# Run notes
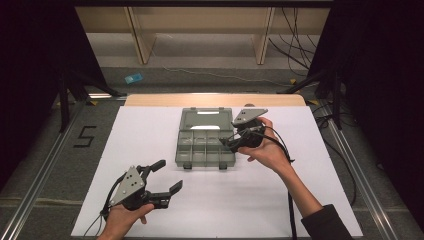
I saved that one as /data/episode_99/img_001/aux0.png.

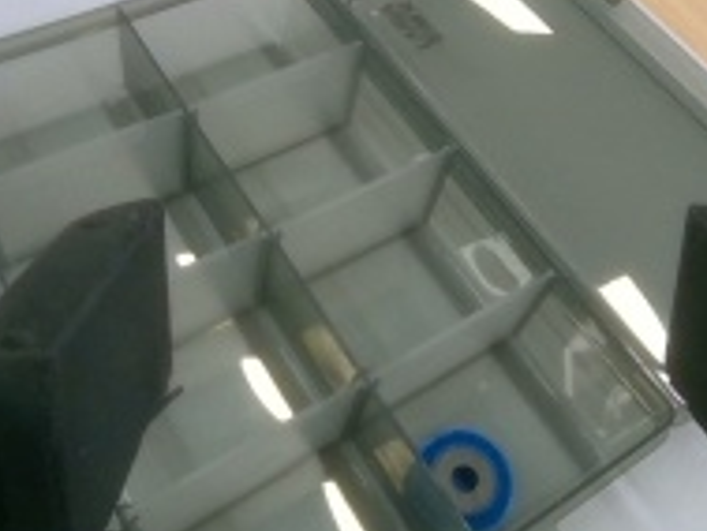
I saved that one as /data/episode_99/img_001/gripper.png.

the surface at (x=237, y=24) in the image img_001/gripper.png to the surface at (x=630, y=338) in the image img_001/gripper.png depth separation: 5.7 centimeters
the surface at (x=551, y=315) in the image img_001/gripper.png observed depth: 24.3 centimeters
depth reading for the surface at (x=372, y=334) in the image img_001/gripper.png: 25.5 centimeters
